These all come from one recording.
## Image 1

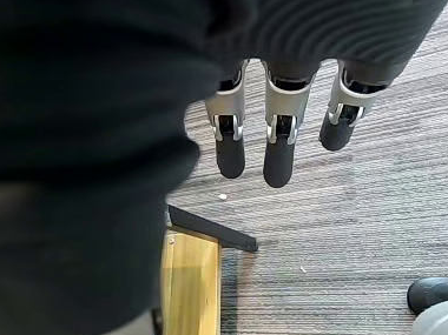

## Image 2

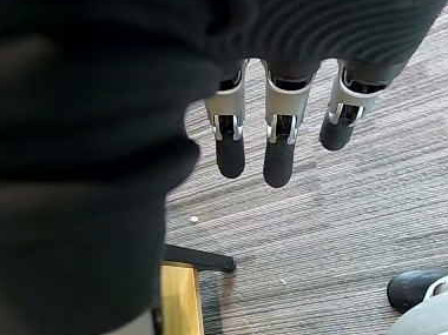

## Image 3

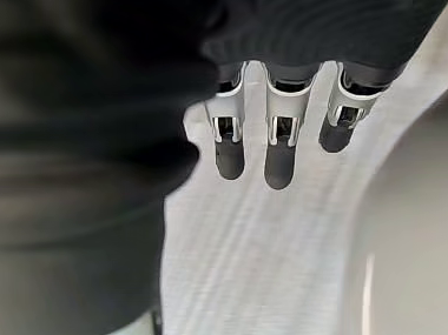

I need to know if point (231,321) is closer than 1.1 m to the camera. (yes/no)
Yes
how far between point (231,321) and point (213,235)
About 0.167 m apart.
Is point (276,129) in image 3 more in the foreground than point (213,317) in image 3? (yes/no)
Yes
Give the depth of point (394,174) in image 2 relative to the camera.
Maybe 0.538 m.
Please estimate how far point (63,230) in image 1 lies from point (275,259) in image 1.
I get 0.589 m.
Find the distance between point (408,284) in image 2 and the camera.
Roughly 0.478 m.
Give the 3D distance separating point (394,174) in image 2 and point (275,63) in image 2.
Approximately 0.521 m.
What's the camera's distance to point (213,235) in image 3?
0.716 m from the camera.
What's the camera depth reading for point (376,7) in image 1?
I'd estimate 0.065 m.
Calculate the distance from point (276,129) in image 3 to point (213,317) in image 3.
That's roughly 0.603 m.
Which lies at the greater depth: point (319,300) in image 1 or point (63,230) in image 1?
point (319,300) in image 1
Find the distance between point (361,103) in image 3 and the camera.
It's roughly 0.126 m from the lens.
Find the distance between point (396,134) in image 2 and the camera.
The depth is 0.553 m.
